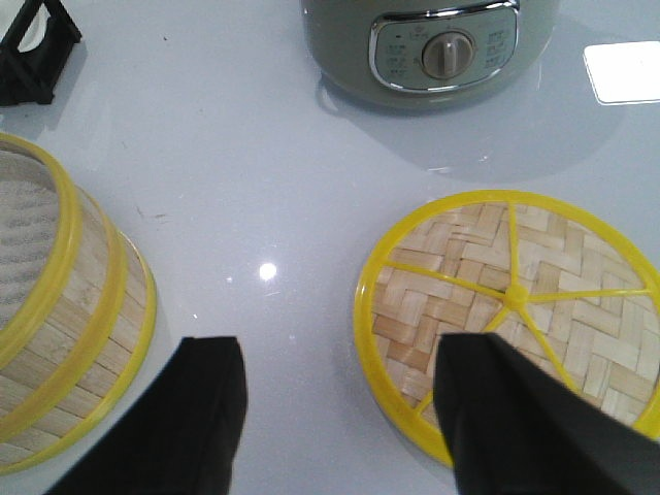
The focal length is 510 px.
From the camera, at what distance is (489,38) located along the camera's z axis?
15.94 inches

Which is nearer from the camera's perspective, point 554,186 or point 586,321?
point 586,321

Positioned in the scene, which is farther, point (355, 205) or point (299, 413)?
point (355, 205)

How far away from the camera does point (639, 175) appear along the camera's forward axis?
0.43 meters

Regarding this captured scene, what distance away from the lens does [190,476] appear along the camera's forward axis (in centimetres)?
7.2

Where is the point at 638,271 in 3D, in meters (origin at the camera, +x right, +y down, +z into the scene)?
(0.222, 0.026, 0.365)

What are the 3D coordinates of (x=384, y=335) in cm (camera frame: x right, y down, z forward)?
(4.1, 7.1, 36.2)

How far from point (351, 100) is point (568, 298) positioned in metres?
0.29

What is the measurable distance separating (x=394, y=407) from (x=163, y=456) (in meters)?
0.29

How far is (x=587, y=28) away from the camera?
20.88 inches

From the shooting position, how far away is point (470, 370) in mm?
95

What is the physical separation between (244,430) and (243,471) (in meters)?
0.03

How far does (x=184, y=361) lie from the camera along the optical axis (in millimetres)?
98

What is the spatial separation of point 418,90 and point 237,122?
19.0 cm

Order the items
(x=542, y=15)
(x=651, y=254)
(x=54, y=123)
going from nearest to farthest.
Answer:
(x=651, y=254) → (x=542, y=15) → (x=54, y=123)

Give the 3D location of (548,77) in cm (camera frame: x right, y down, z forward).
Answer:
(21.6, -15.4, 50.0)

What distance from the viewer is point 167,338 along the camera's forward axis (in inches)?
15.91

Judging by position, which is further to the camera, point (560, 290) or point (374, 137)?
point (374, 137)

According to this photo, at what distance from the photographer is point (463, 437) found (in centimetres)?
8.7

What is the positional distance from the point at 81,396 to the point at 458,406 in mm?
330

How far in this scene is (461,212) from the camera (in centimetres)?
40.5

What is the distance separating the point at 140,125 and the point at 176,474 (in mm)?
521

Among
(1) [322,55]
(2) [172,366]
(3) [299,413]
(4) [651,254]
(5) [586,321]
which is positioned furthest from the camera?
(1) [322,55]
